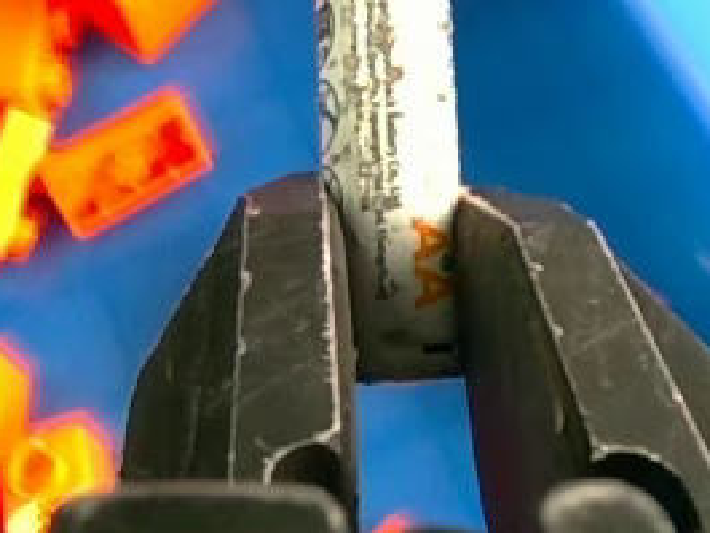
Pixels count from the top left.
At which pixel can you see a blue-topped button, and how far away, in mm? The camera can't see the blue-topped button from here.
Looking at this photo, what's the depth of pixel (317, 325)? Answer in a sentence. It's 72mm away.
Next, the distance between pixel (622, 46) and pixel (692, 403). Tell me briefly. Best guess: 165mm.
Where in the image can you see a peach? I can't see the peach here.
